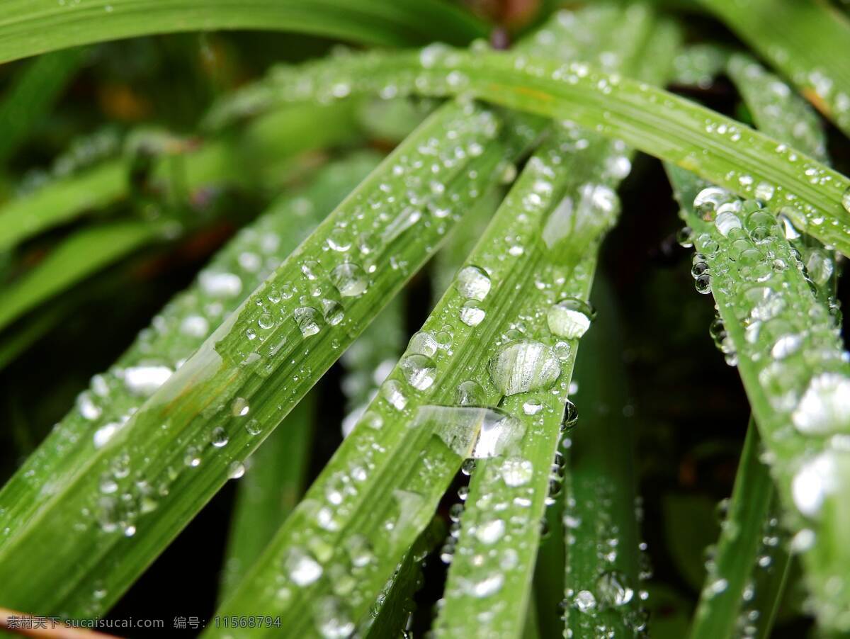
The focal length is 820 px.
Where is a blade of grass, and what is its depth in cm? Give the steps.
Position in the image: (268, 492)
Opposite edges: (220, 599), (312, 393)
Apparent size = √((312 − 220)² + (599 − 393)²) = 226 px
Physical size ≈ 2.2 cm
Distance = focal length × physical size / apparent size = 820 × 2.2 / 226 = 8.0 cm
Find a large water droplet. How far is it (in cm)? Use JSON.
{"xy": [472, 429], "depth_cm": 4.9}
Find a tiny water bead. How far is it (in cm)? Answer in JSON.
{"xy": [523, 367], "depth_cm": 5.2}
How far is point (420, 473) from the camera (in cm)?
4.8
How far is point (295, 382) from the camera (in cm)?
5.2
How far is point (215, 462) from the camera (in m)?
0.05
